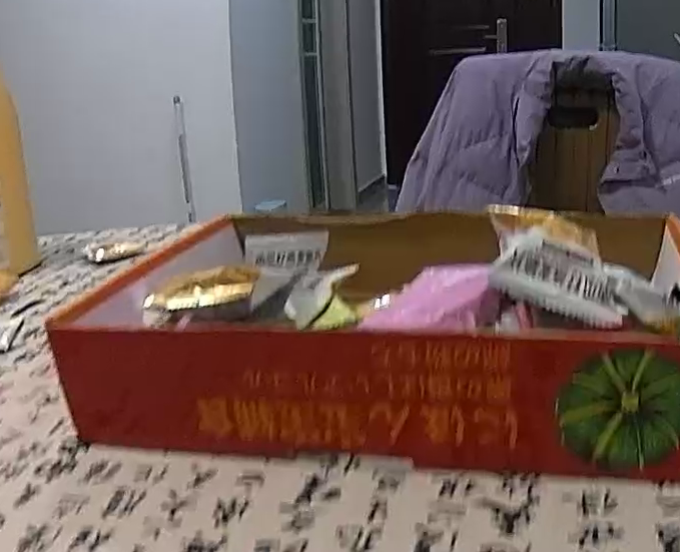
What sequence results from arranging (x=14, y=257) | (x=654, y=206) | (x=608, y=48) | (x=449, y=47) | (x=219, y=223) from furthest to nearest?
(x=449, y=47) → (x=608, y=48) → (x=654, y=206) → (x=14, y=257) → (x=219, y=223)

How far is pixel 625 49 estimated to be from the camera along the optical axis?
9.523 feet

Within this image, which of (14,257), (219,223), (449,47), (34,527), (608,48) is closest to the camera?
(34,527)

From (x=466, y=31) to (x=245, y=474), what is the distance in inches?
186.00

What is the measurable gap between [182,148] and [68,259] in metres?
2.286

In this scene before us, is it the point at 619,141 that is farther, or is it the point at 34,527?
the point at 619,141

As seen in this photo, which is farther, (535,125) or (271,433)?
(535,125)

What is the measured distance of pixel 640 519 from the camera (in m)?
0.270

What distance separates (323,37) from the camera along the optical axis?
4043 mm

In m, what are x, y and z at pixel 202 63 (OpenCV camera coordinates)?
(-0.576, -0.862, 2.917)

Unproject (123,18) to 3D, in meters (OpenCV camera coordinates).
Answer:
(-0.941, -1.093, 2.934)

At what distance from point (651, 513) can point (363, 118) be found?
4542 mm

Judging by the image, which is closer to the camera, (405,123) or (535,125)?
(535,125)

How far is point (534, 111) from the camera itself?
127.0 centimetres

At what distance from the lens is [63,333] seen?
0.364 metres

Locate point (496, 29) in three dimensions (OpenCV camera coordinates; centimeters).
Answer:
(94.2, -162.9, 462.0)

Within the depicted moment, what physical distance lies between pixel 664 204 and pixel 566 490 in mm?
1036

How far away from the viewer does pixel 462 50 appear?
185.55 inches

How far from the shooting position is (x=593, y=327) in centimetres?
31.9

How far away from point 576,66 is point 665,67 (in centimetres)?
16.5

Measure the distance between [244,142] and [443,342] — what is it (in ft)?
9.417

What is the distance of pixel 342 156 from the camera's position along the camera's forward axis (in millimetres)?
4299

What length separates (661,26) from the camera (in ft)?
9.269
